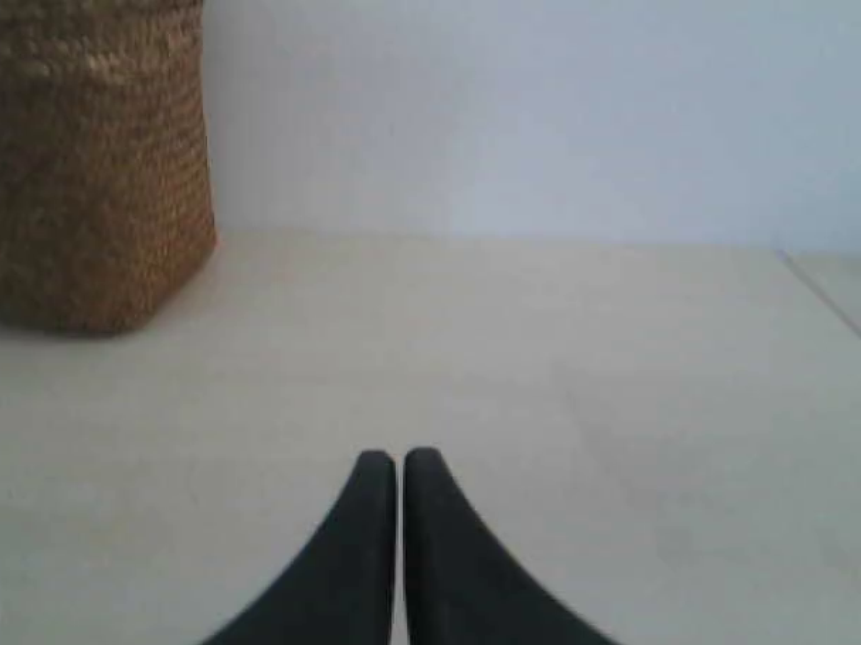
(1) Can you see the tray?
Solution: no
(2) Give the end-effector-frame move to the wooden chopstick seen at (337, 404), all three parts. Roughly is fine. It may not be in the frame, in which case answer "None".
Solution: None
